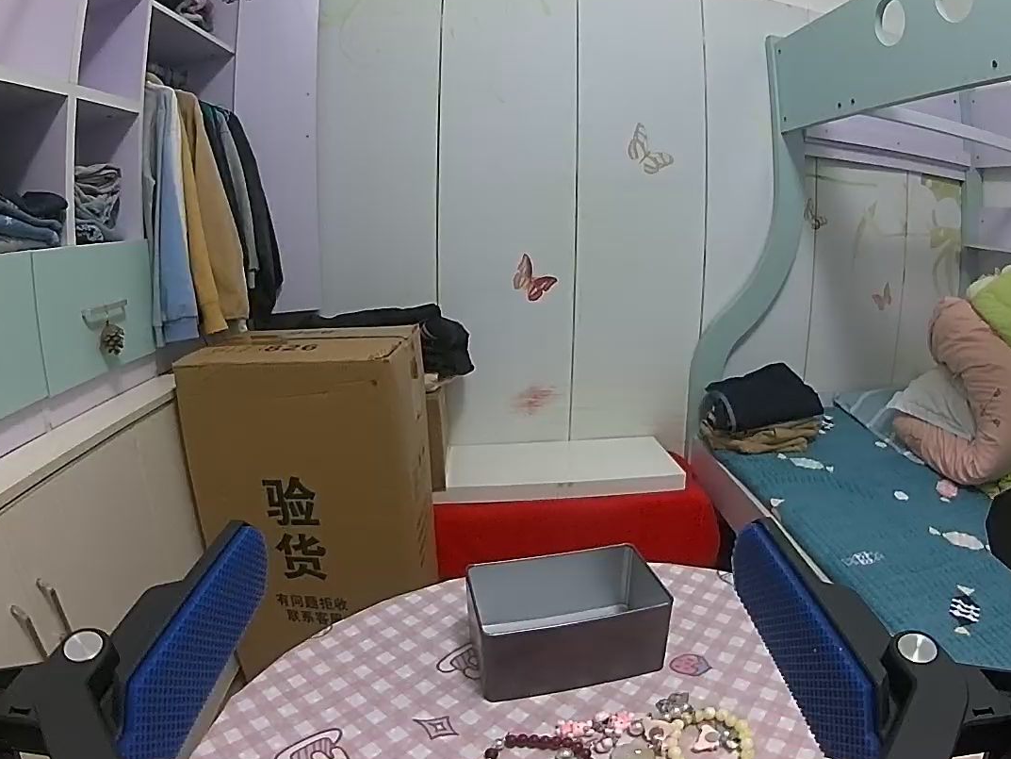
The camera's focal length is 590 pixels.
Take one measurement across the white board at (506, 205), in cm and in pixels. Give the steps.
True size ≈ 39.3 cm
Edge pixels: (439, 205), (574, 206)
Size in pixels = √((574 - 439)² + (206 - 205)²) = 135 px
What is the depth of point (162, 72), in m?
1.267
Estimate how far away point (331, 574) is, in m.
1.067
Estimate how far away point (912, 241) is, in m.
1.682
